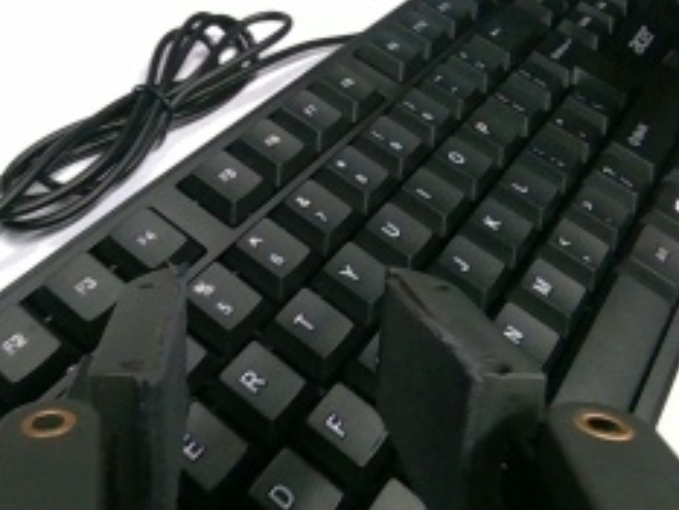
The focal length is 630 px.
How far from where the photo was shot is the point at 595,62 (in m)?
0.24

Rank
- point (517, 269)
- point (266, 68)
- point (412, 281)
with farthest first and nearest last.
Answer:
1. point (266, 68)
2. point (517, 269)
3. point (412, 281)

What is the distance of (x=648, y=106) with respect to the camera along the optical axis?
23.7cm

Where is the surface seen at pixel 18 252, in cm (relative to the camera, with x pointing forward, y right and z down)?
(15.3, -8.3, -0.1)

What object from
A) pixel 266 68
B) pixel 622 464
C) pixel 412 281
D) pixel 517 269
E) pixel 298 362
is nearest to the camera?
pixel 622 464

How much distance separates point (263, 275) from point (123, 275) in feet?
0.11

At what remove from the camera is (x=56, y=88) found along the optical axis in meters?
0.20

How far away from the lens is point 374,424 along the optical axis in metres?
0.13

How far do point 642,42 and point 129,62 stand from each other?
198mm

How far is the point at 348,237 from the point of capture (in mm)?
165

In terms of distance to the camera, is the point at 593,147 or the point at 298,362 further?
the point at 593,147

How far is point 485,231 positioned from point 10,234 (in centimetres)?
12.5

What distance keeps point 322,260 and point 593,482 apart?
10.0 centimetres

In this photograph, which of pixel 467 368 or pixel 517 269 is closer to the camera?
pixel 467 368

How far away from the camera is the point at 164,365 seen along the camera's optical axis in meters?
0.07

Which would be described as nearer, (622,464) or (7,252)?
(622,464)

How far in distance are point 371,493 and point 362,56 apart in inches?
5.63

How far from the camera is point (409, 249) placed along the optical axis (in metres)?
0.16

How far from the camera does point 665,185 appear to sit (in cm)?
21.1

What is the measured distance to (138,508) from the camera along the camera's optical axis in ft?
0.23

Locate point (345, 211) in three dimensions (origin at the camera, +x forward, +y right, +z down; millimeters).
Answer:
(163, 1, -11)

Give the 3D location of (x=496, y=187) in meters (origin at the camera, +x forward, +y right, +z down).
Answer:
(0.188, 0.043, -0.019)

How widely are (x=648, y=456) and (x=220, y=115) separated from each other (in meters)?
0.17
